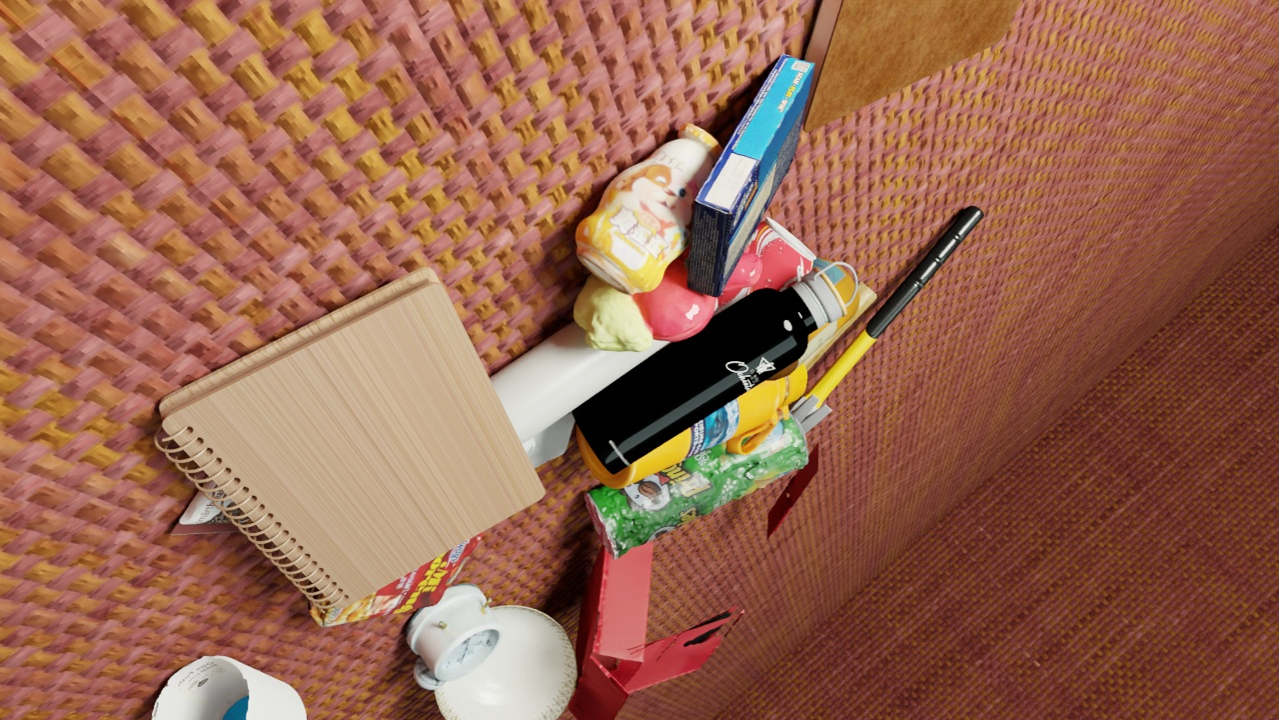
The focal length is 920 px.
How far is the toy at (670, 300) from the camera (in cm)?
62.2
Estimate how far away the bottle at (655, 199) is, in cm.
57.6
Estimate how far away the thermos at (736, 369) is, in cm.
68.2
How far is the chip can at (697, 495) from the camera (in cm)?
90.8
